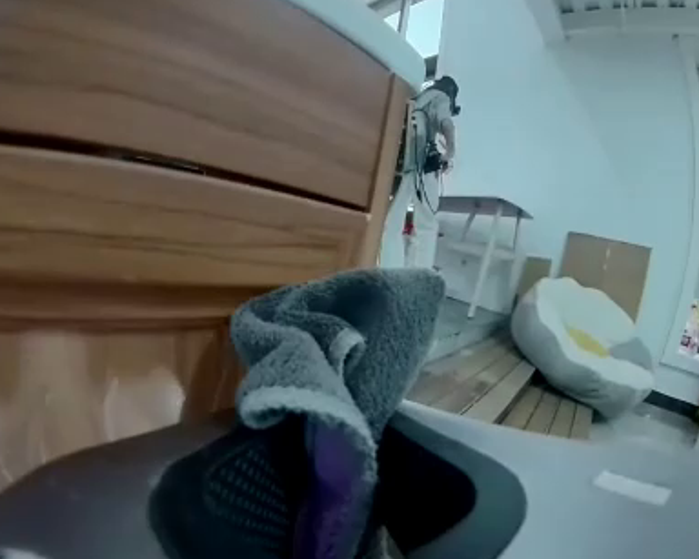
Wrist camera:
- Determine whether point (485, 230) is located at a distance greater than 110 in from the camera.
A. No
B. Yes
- A.
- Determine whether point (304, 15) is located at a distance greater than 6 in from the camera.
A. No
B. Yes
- A.
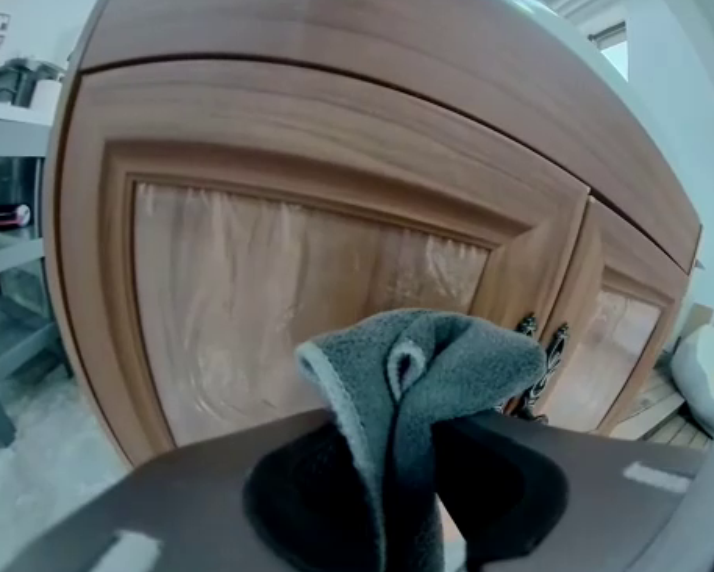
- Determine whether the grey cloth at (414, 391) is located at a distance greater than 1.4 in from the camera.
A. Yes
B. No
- A.
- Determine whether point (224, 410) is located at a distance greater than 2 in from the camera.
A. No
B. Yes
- B.
